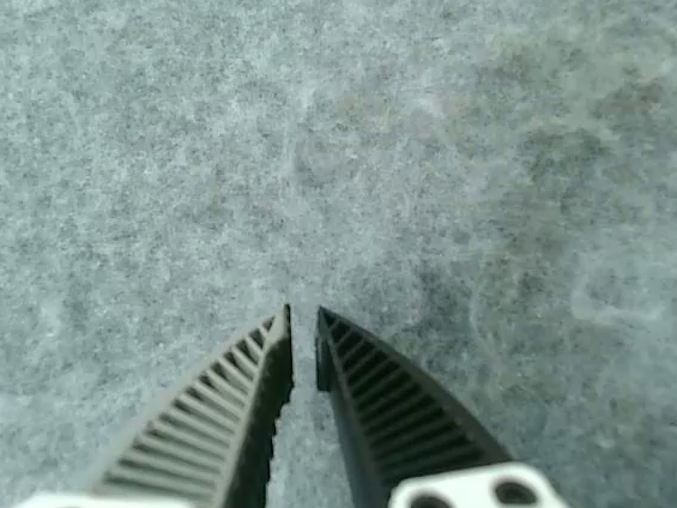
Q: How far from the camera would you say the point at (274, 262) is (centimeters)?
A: 14.1
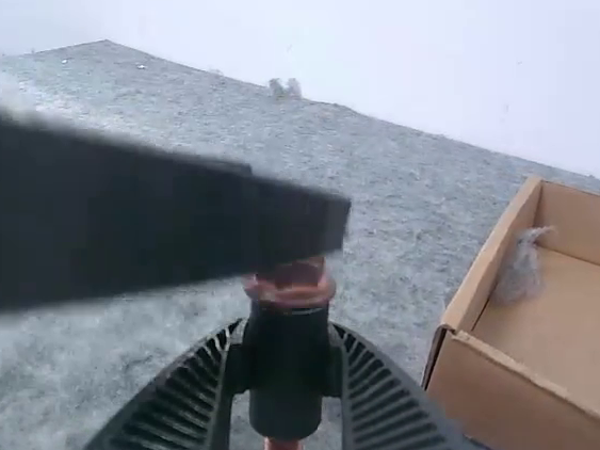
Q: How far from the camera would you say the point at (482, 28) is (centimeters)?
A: 42.1
